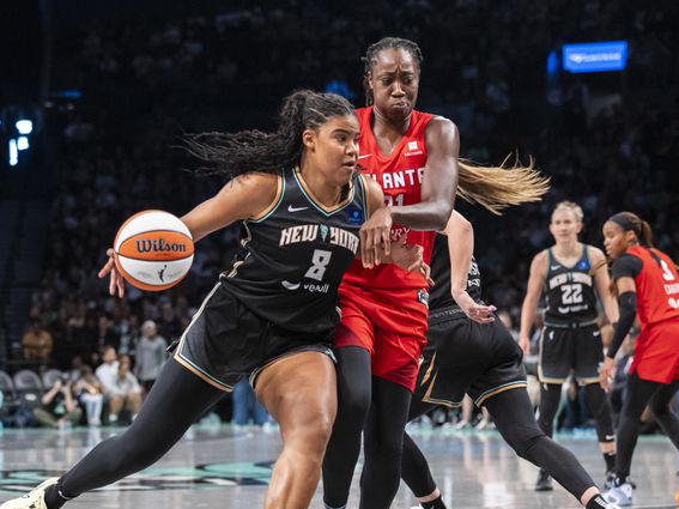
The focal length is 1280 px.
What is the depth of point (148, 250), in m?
4.750
